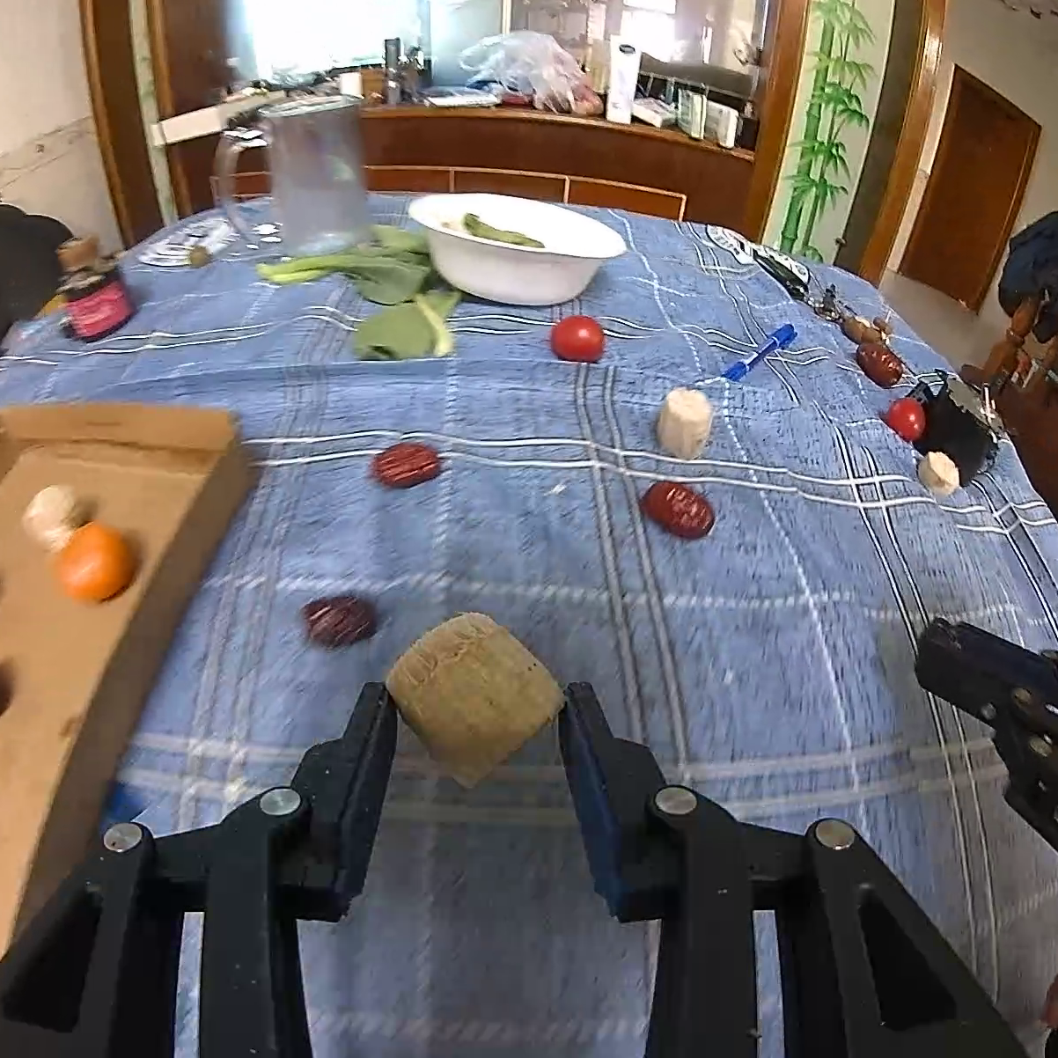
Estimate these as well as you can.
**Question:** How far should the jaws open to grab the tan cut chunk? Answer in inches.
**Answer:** ~1.2 inches

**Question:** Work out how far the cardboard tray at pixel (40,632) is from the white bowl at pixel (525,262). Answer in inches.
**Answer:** ~13.0 inches

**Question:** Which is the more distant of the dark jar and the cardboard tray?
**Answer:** the dark jar

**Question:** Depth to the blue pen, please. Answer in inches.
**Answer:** ~13.1 inches

